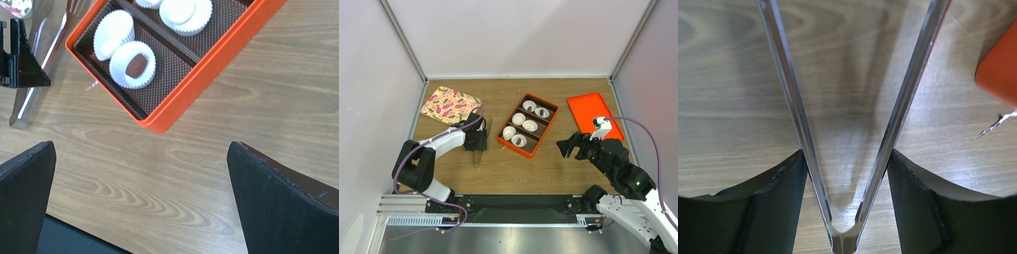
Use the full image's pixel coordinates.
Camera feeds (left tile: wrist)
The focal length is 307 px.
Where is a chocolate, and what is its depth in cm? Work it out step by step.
Pixel: (135, 66)
Edge pixels: (129, 75), (145, 57)
Size in the image = sqrt((145 - 129)^2 + (75 - 57)^2) = 24 px
Actual size: about 3.3 cm
Depth = focal length * actual size / size in the image = 307 * 3.3 / 24 = 42.2 cm
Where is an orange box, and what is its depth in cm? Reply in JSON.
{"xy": [217, 59], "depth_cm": 37.4}
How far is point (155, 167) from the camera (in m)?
0.42
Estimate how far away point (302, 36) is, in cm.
36.7
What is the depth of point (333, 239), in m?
0.07
